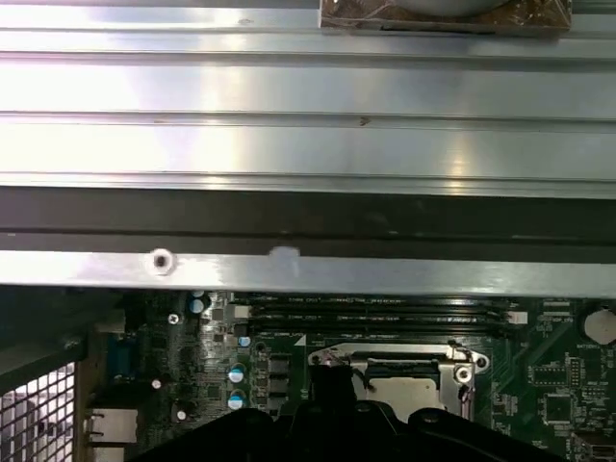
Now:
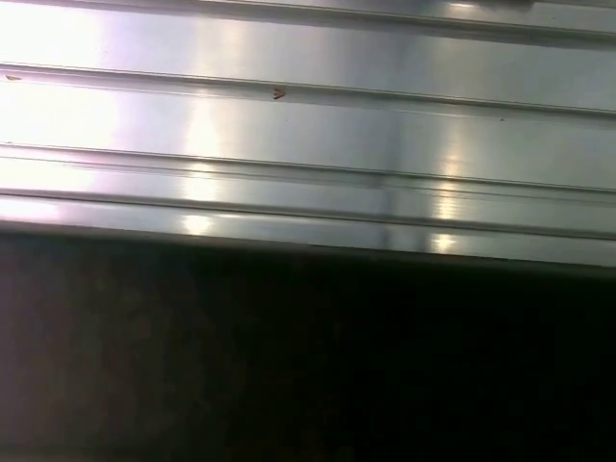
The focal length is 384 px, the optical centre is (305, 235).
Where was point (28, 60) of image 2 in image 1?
[173, 108]
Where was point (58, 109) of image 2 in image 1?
[196, 143]
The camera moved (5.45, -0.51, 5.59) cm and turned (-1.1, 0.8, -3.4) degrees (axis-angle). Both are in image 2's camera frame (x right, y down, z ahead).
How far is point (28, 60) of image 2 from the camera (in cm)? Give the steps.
Same point in image 1: (173, 108)
Lens distortion: small
With the camera's turn undone = (173, 108) rotated by (1.1, -0.8, 3.4) degrees = (174, 91)
Parallax in x = 174 - 28 = 146 px
Pixels from centre = 174 - 305 = -131 px
Depth = (focal length * move right - pixels from centre * move ahead) / parallax = (384 * 5.45 - (-131) * 5.59) / 146 = (2092.8 - (-732.29)) / 146 = 2825.09 / 146 = 19.3 cm
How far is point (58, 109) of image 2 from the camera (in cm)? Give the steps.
Same point in image 1: (196, 143)
Lens distortion: small
With the camera's turn undone = (196, 143) rotated by (1.1, -0.8, 3.4) degrees = (196, 128)
Parallax in x = 196 - 58 = 138 px
Pixels from centre = 196 - 305 = -109 px
Depth = (focal length * move right - pixels from centre * move ahead) / parallax = (384 * 5.45 - (-109) * 5.59) / 138 = (2092.8 - (-609.31)) / 138 = 2702.11 / 138 = 19.6 cm
